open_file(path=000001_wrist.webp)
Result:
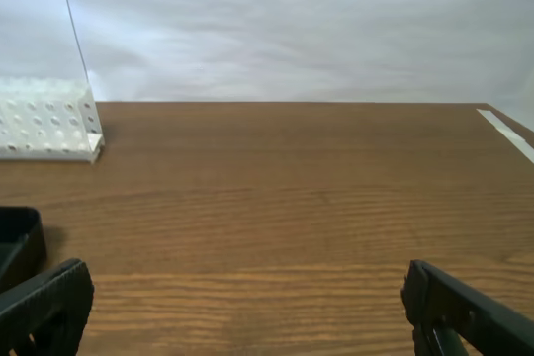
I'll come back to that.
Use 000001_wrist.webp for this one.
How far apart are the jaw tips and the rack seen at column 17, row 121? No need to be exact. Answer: 43 centimeters.
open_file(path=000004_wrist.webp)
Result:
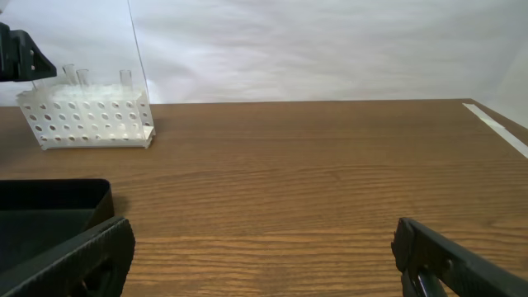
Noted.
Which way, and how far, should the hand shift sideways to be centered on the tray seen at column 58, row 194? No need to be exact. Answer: Left 25 centimeters.
